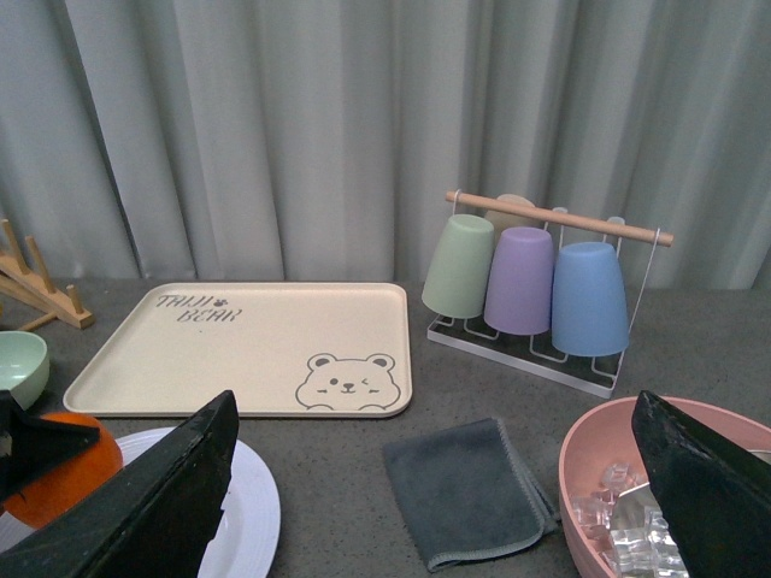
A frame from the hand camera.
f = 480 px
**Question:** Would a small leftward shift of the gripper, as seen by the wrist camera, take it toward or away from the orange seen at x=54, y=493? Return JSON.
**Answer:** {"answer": "toward"}

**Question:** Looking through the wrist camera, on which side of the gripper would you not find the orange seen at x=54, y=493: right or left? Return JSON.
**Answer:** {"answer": "right"}

